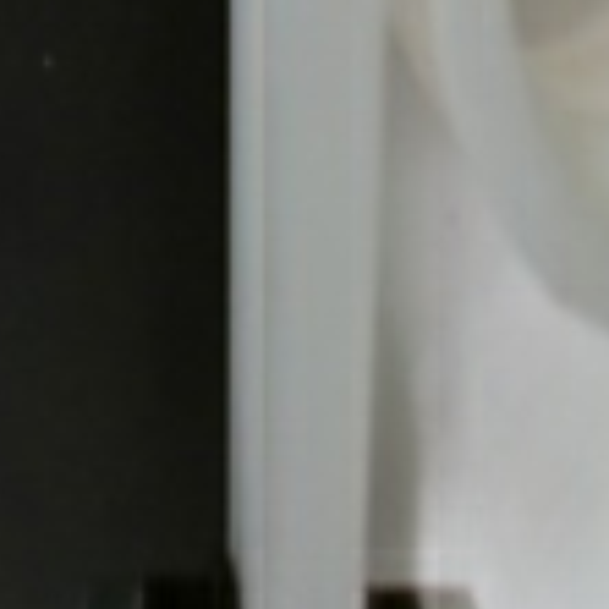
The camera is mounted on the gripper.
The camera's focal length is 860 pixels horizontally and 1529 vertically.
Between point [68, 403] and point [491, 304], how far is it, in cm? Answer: The vector from point [491, 304] to point [68, 403] has a length of 5.9cm.
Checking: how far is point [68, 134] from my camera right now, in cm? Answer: Point [68, 134] sits 11.1cm from the camera.
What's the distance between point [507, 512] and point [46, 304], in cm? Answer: Between point [507, 512] and point [46, 304], the distance is 6.7cm.
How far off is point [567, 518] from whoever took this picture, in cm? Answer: Along the camera's viewing axis, point [567, 518] is 12.8cm out.
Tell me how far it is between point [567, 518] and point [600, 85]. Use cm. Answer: A straight line from point [567, 518] to point [600, 85] would be 3.6cm long.
